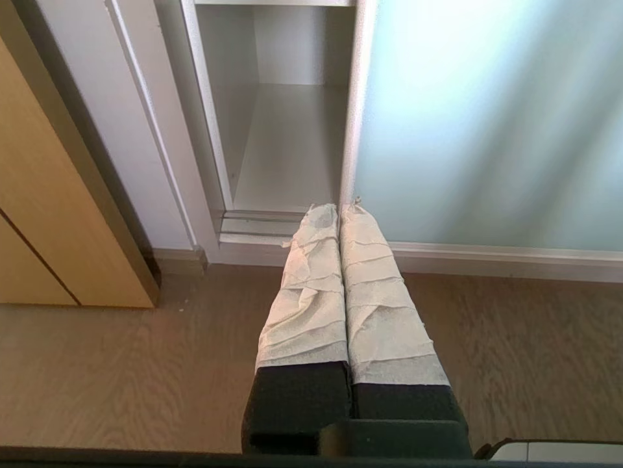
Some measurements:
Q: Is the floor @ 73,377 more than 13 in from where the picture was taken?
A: yes
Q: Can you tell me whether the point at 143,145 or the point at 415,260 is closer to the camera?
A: The point at 143,145.
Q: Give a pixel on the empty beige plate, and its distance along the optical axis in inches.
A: This photo doesn't show any empty beige plate.
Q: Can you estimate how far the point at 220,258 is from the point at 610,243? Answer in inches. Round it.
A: I'd say 30 in.
